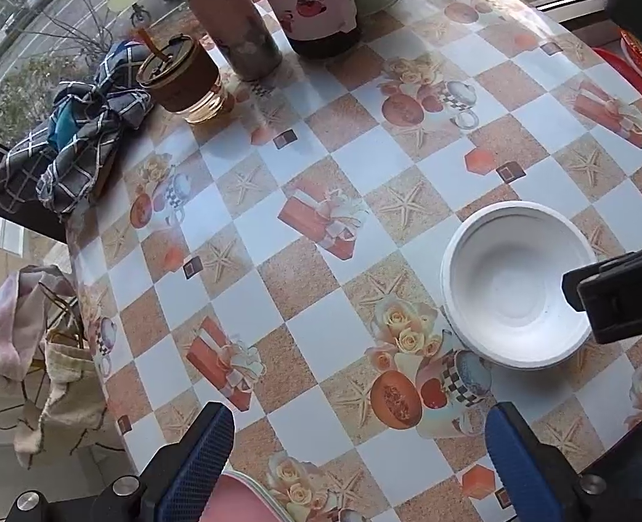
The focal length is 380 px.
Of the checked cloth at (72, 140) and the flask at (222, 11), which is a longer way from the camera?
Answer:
The checked cloth, I'd say.
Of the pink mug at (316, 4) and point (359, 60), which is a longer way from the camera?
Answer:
Point (359, 60), I'd say.
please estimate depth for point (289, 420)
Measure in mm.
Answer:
323mm.
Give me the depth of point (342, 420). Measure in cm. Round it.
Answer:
31cm or so.
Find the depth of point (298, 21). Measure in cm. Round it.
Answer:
The depth is 38cm.
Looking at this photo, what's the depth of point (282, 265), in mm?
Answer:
It's roughly 370mm from the lens.
